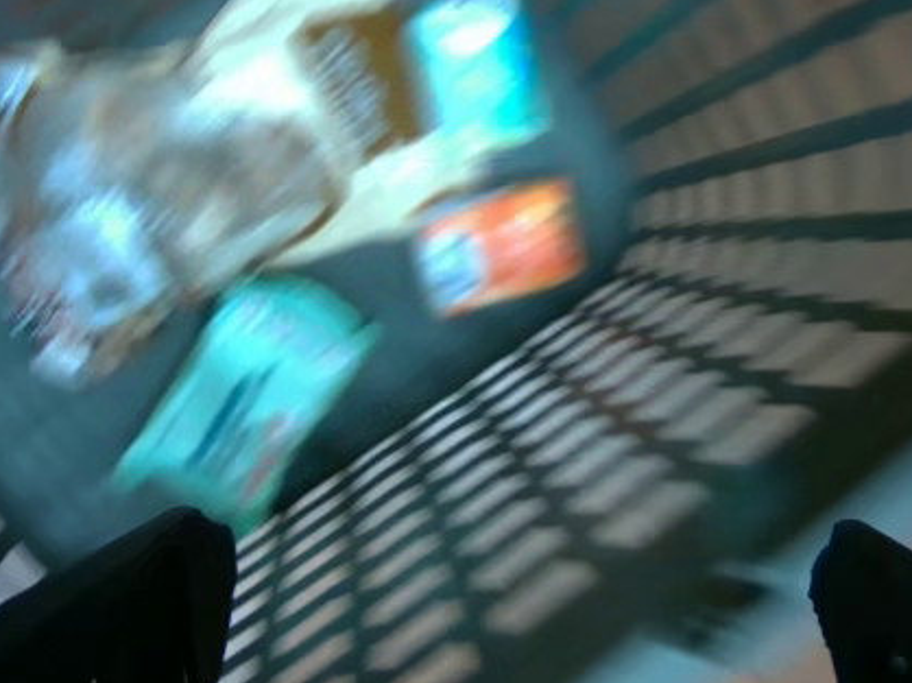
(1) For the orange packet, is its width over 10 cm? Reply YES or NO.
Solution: NO
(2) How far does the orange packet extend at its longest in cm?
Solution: 8.7
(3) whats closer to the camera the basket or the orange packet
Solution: basket
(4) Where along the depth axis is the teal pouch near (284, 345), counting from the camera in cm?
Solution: 33.7
